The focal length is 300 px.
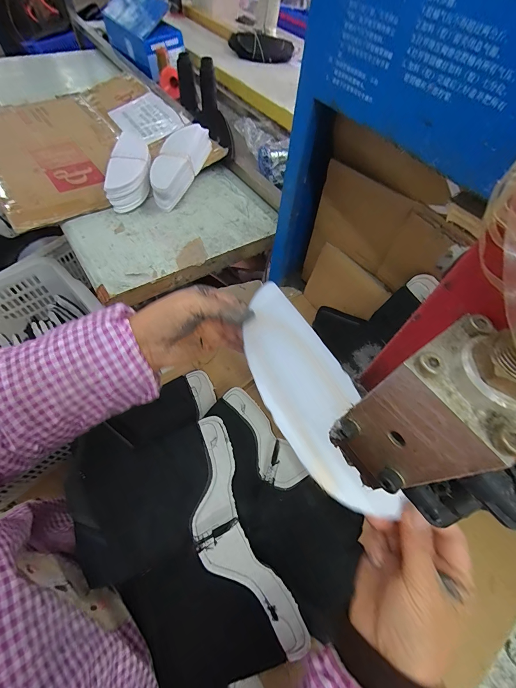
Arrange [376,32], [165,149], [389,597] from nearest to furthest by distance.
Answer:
[389,597] → [376,32] → [165,149]

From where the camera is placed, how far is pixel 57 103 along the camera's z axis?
845mm

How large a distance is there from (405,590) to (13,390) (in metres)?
0.345

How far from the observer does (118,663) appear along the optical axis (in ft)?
0.888

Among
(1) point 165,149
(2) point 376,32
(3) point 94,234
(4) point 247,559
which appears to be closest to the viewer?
(2) point 376,32

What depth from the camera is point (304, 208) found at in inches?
18.16

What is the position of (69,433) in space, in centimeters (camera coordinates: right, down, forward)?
(-18.8, 9.0, 29.8)

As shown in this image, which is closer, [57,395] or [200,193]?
[57,395]

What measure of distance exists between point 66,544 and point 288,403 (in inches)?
15.10

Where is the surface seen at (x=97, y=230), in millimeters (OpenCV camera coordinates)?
(-314, -223, 582)

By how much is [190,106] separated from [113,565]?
1095 millimetres

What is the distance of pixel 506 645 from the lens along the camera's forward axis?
348 mm

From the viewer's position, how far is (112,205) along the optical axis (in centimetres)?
60.6

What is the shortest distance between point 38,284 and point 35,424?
2.055 ft

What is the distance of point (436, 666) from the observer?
0.612 ft

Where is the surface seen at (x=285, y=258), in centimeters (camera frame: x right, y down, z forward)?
(5.1, -15.6, 54.2)

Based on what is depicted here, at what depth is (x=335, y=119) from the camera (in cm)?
36.9

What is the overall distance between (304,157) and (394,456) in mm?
403

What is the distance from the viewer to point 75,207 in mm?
611

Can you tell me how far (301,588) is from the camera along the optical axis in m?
0.335

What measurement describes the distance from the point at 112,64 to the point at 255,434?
1.225 meters

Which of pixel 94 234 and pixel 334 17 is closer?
pixel 334 17
